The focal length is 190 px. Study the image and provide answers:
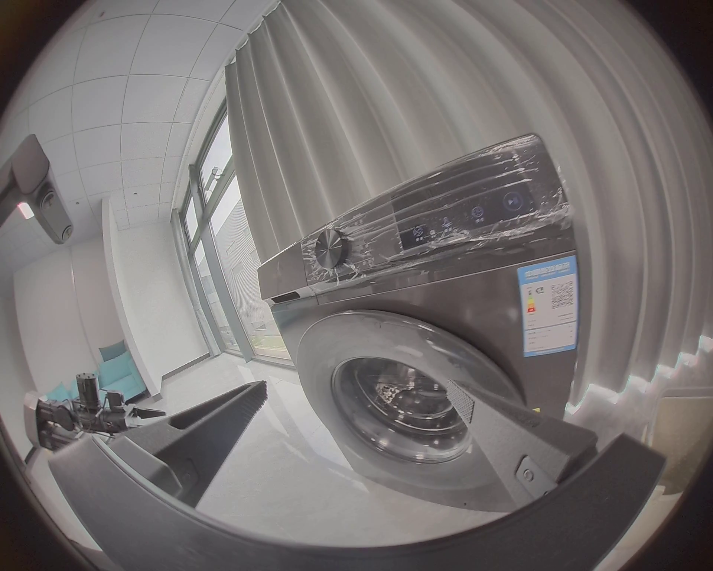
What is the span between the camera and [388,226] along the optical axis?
231 millimetres

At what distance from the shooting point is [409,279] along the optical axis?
0.771ft

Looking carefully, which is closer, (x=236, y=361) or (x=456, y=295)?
(x=456, y=295)

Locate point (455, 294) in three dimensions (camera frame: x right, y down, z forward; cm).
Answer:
(11.5, 1.0, 20.9)

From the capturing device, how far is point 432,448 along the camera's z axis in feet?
1.105

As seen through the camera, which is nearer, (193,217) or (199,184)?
(199,184)

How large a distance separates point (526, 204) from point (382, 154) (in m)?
0.650

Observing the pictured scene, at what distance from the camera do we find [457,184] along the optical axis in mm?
175

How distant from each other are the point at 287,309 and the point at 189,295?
153.17 inches

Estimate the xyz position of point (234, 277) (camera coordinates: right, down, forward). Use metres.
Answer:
(-1.462, -0.098, 2.082)

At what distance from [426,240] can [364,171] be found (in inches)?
23.62

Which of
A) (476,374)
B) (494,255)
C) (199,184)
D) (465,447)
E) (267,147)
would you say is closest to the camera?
(494,255)

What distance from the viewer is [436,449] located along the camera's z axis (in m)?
0.325

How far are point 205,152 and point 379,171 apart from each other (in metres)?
2.523

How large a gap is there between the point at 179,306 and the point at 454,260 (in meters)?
4.395

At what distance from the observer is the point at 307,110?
69.2cm

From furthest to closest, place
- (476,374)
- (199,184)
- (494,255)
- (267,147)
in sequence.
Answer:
(199,184)
(267,147)
(476,374)
(494,255)

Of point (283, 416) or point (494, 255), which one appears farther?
point (283, 416)

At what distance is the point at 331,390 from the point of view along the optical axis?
411 millimetres

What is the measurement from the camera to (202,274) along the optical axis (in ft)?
9.426

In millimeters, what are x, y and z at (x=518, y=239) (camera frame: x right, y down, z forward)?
(159, -45, 152)

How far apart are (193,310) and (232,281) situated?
189.8 cm

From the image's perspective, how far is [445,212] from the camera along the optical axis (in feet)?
0.614
